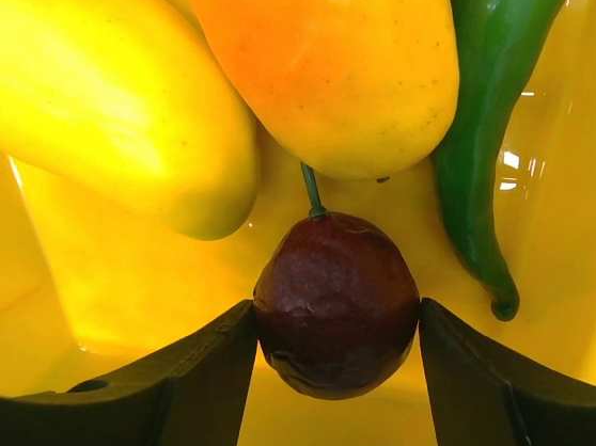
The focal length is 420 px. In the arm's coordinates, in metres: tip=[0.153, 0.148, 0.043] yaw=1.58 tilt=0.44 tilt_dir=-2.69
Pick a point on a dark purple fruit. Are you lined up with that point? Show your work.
Dark purple fruit: at (338, 299)
Where the gripper would land: (338, 309)
Gap right in the picture ~ 0.004 m
Gap up in the picture ~ 0.020 m
Picture right, in the arm's axes = (cos(yaw), sin(yaw)) = (cos(1.58), sin(1.58)) = (-0.009, 1.000)
Picture up, in the arm's axes = (-sin(yaw), cos(yaw)) = (-1.000, -0.009)
Move = gap right * picture right + gap up * picture up = 0.004 * (-0.009, 1.000) + 0.020 * (-1.000, -0.009) = (-0.020, 0.004) m
Goal = tip + move = (0.153, 0.148) + (-0.020, 0.004) = (0.133, 0.152) m
Distance to move = sqrt((-0.020)**2 + 0.004**2) = 0.02040 m
Lined up (within 0.02 m)? 0.02040 >= 0.02, so no
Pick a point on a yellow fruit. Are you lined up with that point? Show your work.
Yellow fruit: at (347, 77)
Where the gripper would land: (338, 309)
Gap right in the picture ~ 0.008 m
Gap up in the picture ~ 0.079 m
Picture right, in the arm's axes = (cos(yaw), sin(yaw)) = (cos(1.58), sin(1.58)) = (-0.009, 1.000)
Picture up, in the arm's axes = (-sin(yaw), cos(yaw)) = (-1.000, -0.009)
Move = gap right * picture right + gap up * picture up = 0.008 * (-0.009, 1.000) + 0.079 * (-1.000, -0.009) = (-0.079, 0.007) m
Goal = tip + move = (0.153, 0.148) + (-0.079, 0.007) = (0.074, 0.155) m
Distance to move = sqrt((-0.079)**2 + 0.007**2) = 0.079 m
Lined up (within 0.02 m)? 0.079 >= 0.02, so no
